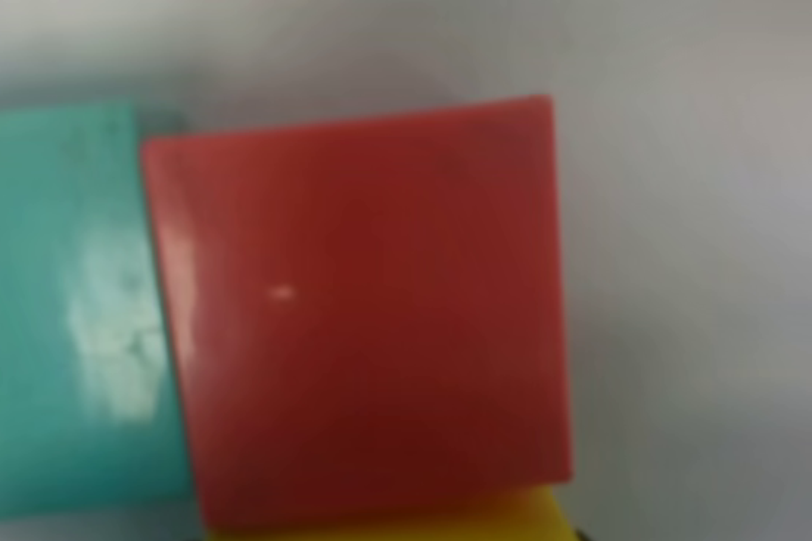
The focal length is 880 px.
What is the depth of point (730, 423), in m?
0.132
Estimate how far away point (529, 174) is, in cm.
9.0
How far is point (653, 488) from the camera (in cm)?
13.4
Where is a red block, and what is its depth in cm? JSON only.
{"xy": [361, 269], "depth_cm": 9.3}
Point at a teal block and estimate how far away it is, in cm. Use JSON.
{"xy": [24, 391], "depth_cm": 10.0}
